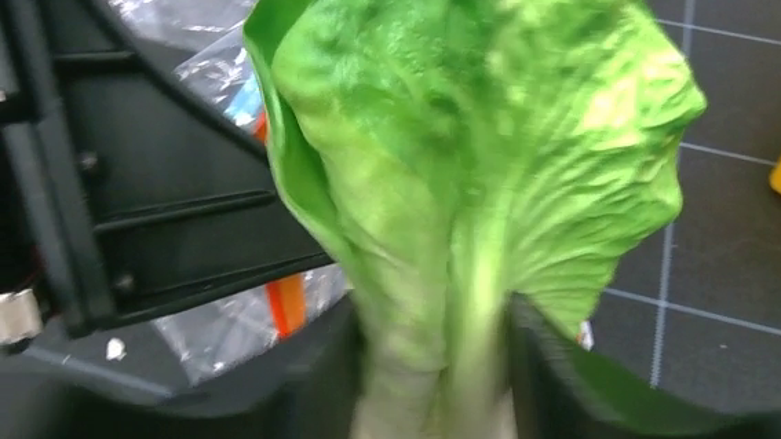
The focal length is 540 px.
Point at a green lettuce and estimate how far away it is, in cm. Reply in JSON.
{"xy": [482, 99], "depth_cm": 11.5}
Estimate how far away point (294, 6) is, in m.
0.12
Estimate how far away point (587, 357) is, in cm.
10.0
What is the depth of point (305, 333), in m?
0.11
